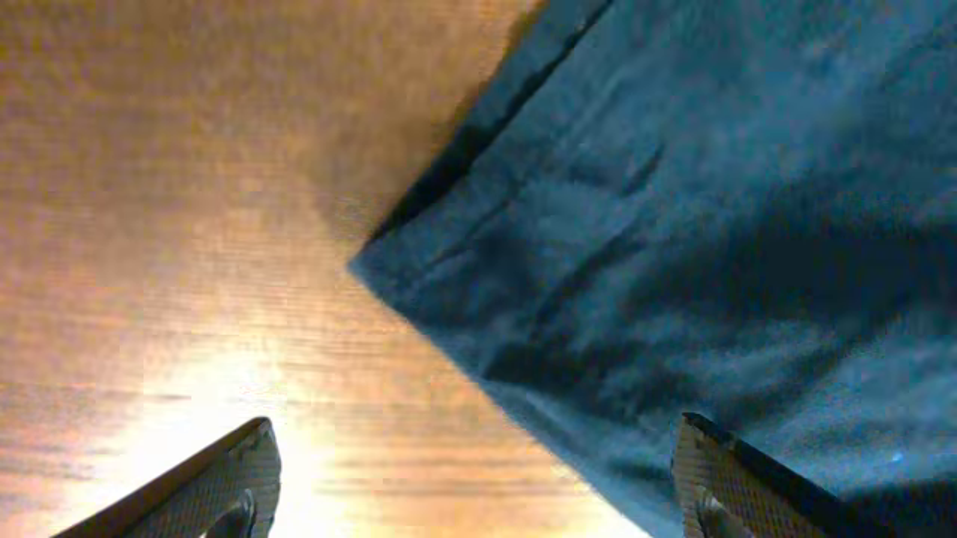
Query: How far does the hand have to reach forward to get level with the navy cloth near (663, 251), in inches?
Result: Close to 2.0 in.
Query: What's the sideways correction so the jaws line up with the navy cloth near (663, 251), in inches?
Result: From here, 2.0 in to the right.
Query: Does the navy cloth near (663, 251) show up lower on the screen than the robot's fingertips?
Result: No.
